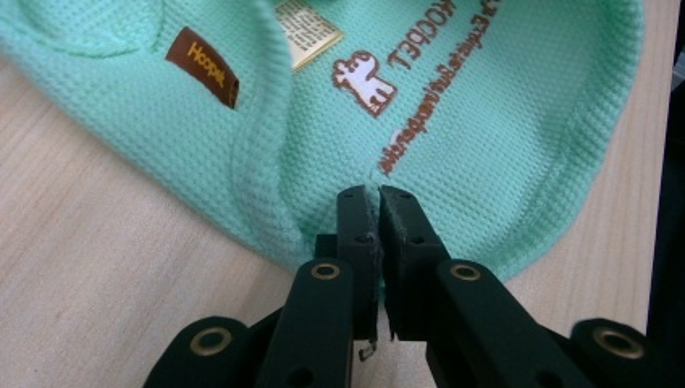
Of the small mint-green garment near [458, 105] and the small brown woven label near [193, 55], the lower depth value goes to the small brown woven label.
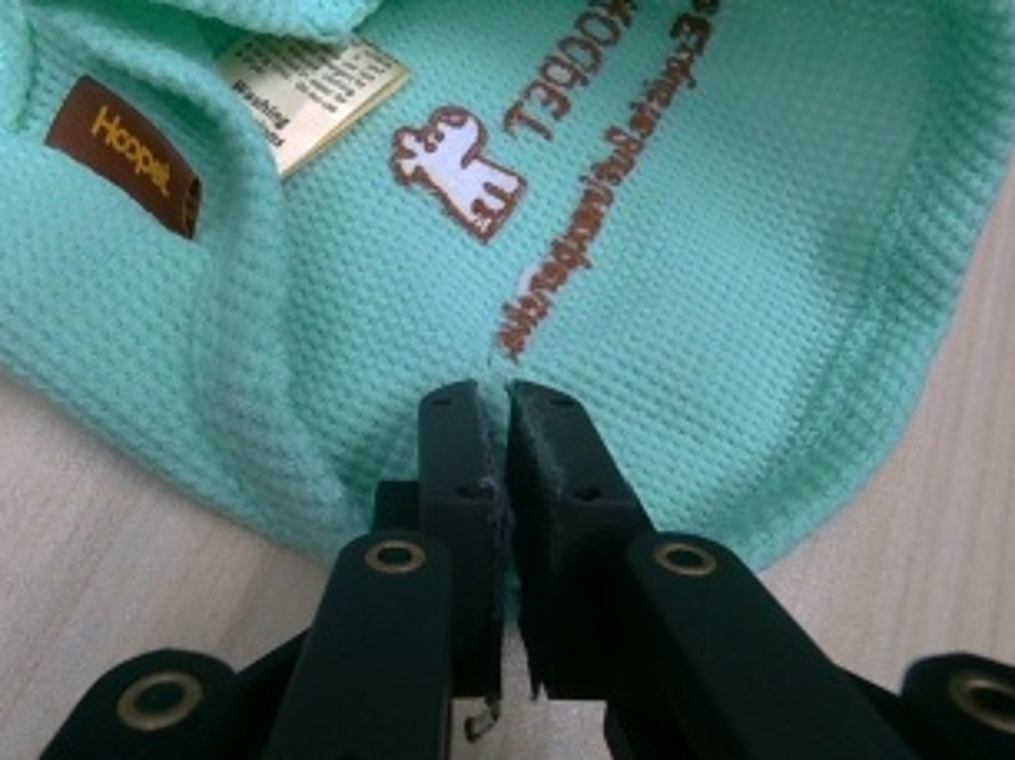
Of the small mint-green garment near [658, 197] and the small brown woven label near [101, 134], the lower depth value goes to the small brown woven label.
